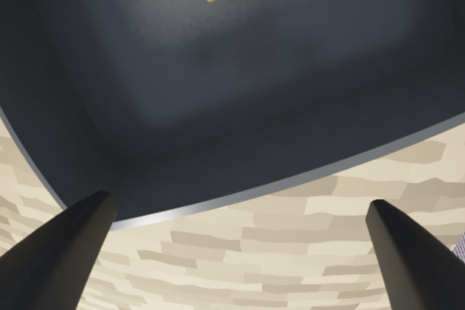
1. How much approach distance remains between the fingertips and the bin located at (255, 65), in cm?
Around 10.9 cm.
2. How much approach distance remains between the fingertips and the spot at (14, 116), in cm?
Around 3.9 cm.
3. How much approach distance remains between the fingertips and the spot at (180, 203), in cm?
Around 3.6 cm.
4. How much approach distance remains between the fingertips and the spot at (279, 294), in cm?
Around 11.3 cm.
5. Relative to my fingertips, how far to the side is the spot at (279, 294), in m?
Right: 0.030 m.
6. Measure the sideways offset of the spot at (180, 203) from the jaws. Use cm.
Left: 3.8 cm.
